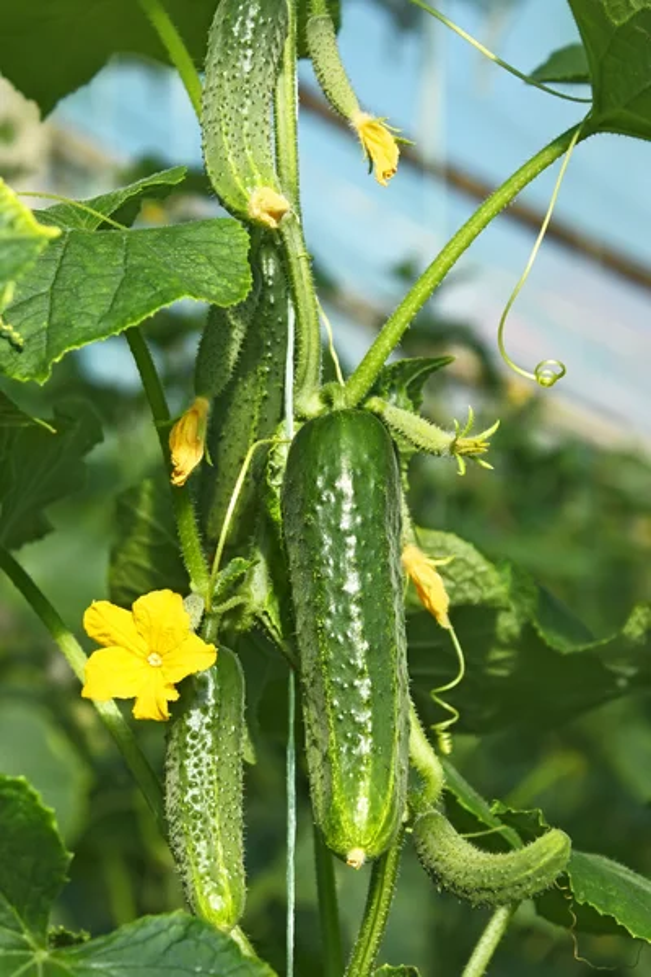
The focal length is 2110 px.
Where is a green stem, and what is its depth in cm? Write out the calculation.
Pixel: (446, 262)
Endpoints: (345, 393), (580, 122)
Size in the image = sqrt((580 - 345)^2 + (393 - 122)^2) = 359 px
Physical size ≈ 10.3 cm
Depth = focal length * physical size / size in the image = 2110 * 10.3 / 359 = 60.5 cm
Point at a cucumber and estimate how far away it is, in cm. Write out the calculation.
Pixel: (350, 626)
Endpoints: (337, 411), (360, 863)
Size in the image = sqrt((360 - 337)^2 + (863 - 411)^2) = 453 px
Physical size ≈ 12.2 cm
Depth = focal length * physical size / size in the image = 2110 * 12.2 / 453 = 56.8 cm
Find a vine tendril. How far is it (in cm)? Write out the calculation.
Pixel: (547, 365)
Endpoints: (524, 375), (580, 127)
Size in the image = sqrt((580 - 524)^2 + (375 - 127)^2) = 254 px
Physical size ≈ 7.7 cm
Depth = focal length * physical size / size in the image = 2110 * 7.7 / 254 = 64.0 cm
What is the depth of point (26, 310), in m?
0.563
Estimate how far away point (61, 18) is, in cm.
74.8
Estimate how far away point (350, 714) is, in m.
0.563
